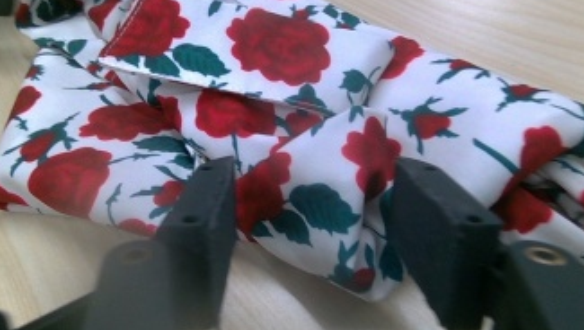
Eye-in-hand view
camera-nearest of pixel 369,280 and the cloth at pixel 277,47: Pixel 369,280
